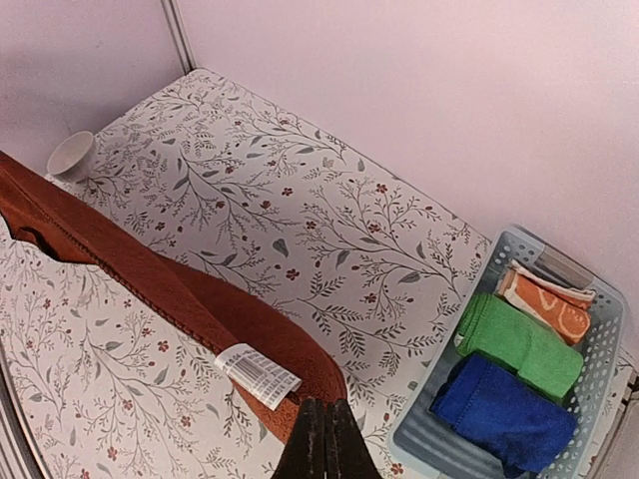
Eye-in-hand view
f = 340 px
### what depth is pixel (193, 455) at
32.6 cm.

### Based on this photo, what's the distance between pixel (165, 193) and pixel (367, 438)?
48.7 cm.

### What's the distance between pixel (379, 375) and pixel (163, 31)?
87.9 cm.

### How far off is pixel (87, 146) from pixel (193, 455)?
58.5 cm.

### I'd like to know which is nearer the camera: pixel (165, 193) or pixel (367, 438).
Pixel (367, 438).

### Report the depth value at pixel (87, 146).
55.1 cm.

